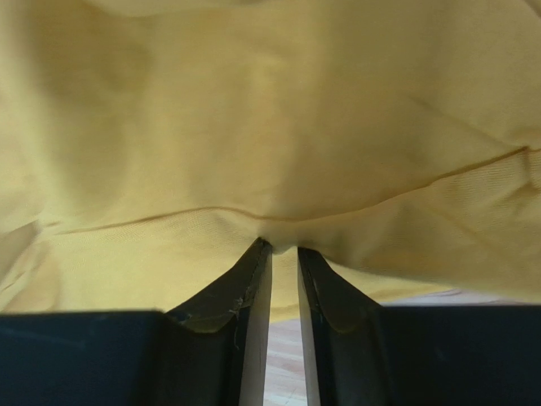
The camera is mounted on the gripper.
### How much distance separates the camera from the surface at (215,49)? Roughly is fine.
Approximately 12 cm

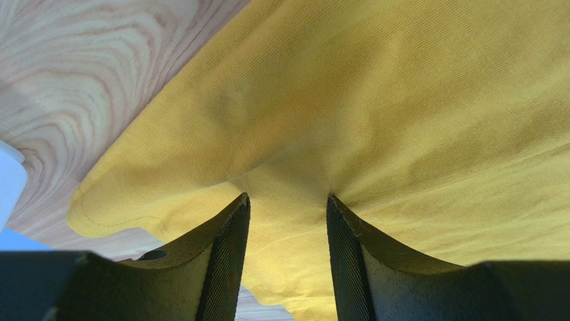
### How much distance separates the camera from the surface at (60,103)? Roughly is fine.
Approximately 13 cm

